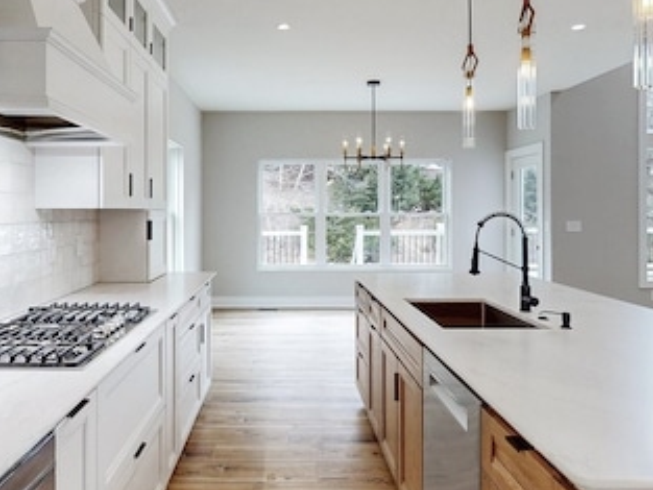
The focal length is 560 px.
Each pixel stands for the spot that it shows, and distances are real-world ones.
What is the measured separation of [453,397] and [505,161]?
6639mm

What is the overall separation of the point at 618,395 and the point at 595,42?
13.3 ft

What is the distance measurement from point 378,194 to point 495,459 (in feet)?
21.3

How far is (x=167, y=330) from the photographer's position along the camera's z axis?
2.56 metres

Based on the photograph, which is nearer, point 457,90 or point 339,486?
point 339,486

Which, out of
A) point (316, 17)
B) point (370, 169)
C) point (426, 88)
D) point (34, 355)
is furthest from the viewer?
point (370, 169)

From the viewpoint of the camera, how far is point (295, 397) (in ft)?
13.4

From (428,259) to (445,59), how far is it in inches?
136

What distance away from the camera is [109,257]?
3.53 m

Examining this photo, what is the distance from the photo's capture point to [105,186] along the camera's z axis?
2.61m

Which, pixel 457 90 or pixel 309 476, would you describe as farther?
pixel 457 90

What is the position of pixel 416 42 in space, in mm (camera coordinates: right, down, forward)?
(718, -1659, 4492)

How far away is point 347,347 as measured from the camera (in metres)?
5.60

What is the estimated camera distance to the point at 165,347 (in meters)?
2.49

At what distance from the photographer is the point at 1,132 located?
2078 mm

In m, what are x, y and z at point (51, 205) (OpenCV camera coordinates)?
(-1.32, -0.19, 2.56)

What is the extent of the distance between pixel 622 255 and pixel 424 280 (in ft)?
13.7

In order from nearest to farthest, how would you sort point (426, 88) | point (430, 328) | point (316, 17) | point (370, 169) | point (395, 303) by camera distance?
point (430, 328)
point (395, 303)
point (316, 17)
point (426, 88)
point (370, 169)

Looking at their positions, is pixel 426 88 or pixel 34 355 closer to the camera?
pixel 34 355

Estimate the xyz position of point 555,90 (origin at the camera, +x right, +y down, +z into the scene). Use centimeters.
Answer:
(259, -178, 644)

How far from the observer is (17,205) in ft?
7.88

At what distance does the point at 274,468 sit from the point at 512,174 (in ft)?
19.2

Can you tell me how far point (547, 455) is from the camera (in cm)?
115
